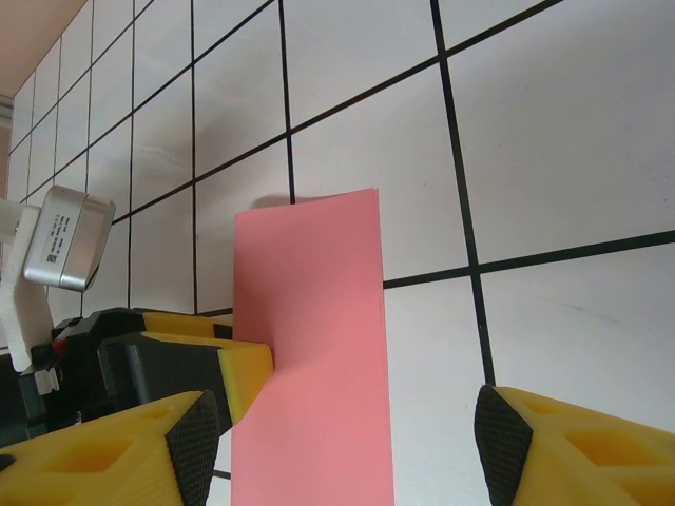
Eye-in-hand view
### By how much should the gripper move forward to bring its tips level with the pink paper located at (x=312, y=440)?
To be level with the pink paper located at (x=312, y=440), the gripper must still advance 3.2 in.

